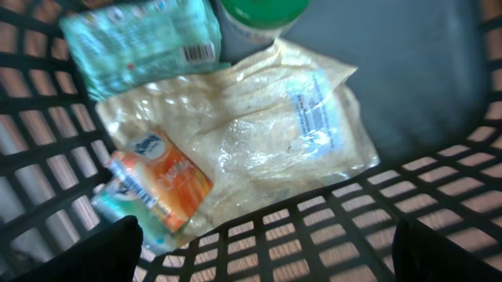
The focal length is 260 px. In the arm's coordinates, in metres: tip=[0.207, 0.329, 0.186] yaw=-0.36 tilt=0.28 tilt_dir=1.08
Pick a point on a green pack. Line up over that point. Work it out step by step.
Green pack: pixel (140, 43)
Spot straight below the gripper: (245, 151)
Gap right in the image ≈ -0.088 m
Gap up in the image ≈ 0.091 m
Image right, in the arm's axes = (cos(yaw), sin(yaw)) = (cos(-0.36), sin(-0.36)) = (0.936, -0.352)
Image up, in the arm's axes = (-sin(yaw), cos(yaw)) = (0.352, 0.936)
Move = gap right × image right + gap up × image up = -0.088 × (0.936, -0.352) + 0.091 × (0.352, 0.936) = (-0.050, 0.116) m
New position = tip + move = (0.207, 0.329) + (-0.050, 0.116) = (0.157, 0.445) m
Distance to move = √((-0.050)² + 0.116²) = 0.126 m
Lined up to begin with (within 0.02 m)? 0.126 ≥ 0.02, so no
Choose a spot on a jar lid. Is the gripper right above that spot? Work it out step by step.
Jar lid: pixel (262, 14)
Spot straight below the gripper: (245, 151)
Gap right in the image ≈ 0.009 m
Gap up in the image ≈ 0.101 m
Image right, in the arm's axes = (cos(yaw), sin(yaw)) = (cos(-0.36), sin(-0.36)) = (0.936, -0.352)
Image up, in the arm's axes = (-sin(yaw), cos(yaw)) = (0.352, 0.936)
Move = gap right × image right + gap up × image up = 0.009 × (0.936, -0.352) + 0.101 × (0.352, 0.936) = (0.044, 0.091) m
New position = tip + move = (0.207, 0.329) + (0.044, 0.091) = (0.251, 0.420) m
Distance to move = √(0.044² + 0.091²) = 0.101 m
Lined up (within 0.02 m)? 0.101 ≥ 0.02, so no
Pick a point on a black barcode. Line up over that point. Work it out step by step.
Black barcode: pixel (199, 54)
Spot straight below the gripper: (245, 151)
Gap right in the image ≈ -0.040 m
Gap up in the image ≈ 0.083 m
Image right, in the arm's axes = (cos(yaw), sin(yaw)) = (cos(-0.36), sin(-0.36)) = (0.936, -0.352)
Image up, in the arm's axes = (-sin(yaw), cos(yaw)) = (0.352, 0.936)
Move = gap right × image right + gap up × image up = -0.040 × (0.936, -0.352) + 0.083 × (0.352, 0.936) = (-0.008, 0.092) m
New position = tip + move = (0.207, 0.329) + (-0.008, 0.092) = (0.199, 0.421) m
Distance to move = √((-0.008)² + 0.092²) = 0.092 m
Lined up to begin with (within 0.02 m)? 0.092 ≥ 0.02, so no
